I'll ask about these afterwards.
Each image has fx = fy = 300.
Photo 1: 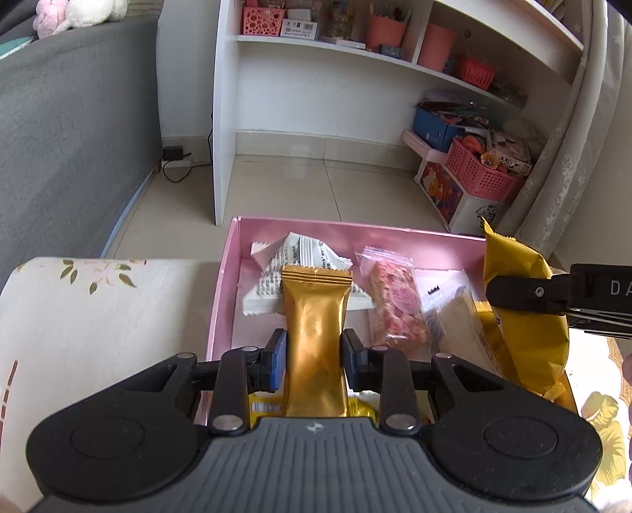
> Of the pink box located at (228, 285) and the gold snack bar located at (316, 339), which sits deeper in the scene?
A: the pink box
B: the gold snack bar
A: the pink box
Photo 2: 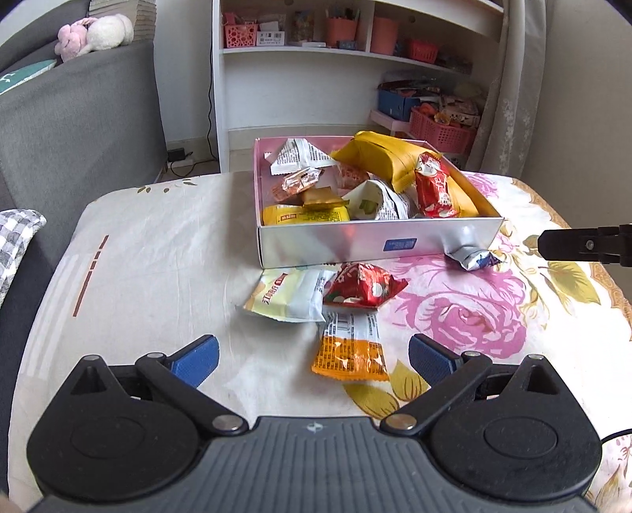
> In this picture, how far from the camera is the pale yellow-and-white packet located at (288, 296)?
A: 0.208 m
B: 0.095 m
A: 0.208 m
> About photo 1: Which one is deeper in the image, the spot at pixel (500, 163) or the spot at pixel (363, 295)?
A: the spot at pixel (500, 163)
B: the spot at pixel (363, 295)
A: the spot at pixel (500, 163)
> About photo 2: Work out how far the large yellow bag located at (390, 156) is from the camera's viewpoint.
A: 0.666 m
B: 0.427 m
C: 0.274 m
C: 0.274 m
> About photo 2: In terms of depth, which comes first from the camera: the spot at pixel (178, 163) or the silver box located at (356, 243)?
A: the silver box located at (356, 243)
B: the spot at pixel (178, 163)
A: the silver box located at (356, 243)
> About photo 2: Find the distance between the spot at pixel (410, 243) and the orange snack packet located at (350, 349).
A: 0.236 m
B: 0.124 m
B: 0.124 m
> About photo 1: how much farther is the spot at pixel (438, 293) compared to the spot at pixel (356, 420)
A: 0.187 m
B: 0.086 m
A: 0.187 m
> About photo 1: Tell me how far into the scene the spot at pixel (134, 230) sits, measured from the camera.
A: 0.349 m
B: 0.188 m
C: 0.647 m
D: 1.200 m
C: 0.647 m
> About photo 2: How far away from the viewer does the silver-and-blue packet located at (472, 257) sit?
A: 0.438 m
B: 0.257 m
B: 0.257 m
